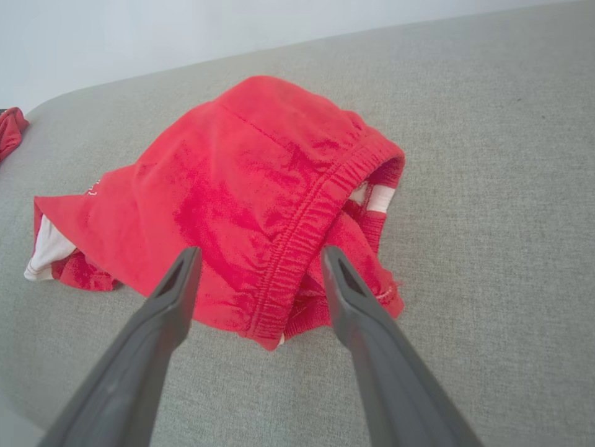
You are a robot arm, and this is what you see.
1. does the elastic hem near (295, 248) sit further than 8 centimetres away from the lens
Yes
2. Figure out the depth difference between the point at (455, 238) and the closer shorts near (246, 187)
About 3.6 centimetres further away.
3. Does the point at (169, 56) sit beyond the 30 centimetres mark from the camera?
Yes
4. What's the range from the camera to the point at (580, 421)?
It's about 12.8 centimetres away.
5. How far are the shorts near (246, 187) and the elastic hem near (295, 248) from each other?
About 3.9 centimetres.
